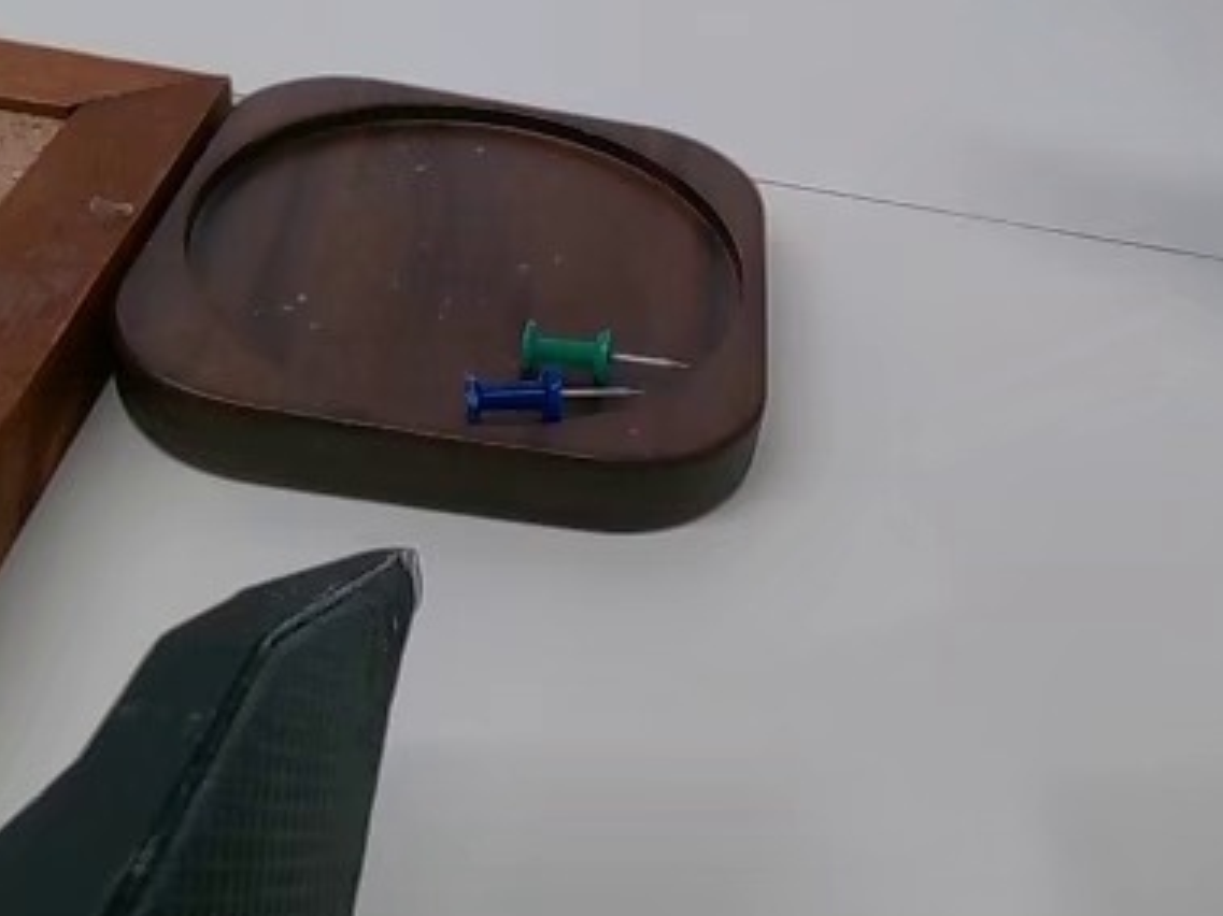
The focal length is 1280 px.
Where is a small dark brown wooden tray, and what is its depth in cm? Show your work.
Position in the image: (366, 453)
Opposite edges: (141, 256), (767, 348)
Apparent size = sqrt((767 - 141)**2 + (348 - 256)**2) = 633 px
Physical size ~ 8.9 cm
Depth = focal length * physical size / apparent size = 1280 * 8.9 / 633 = 18.0 cm
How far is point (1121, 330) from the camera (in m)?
0.24
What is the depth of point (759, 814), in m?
0.14
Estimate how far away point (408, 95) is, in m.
0.23
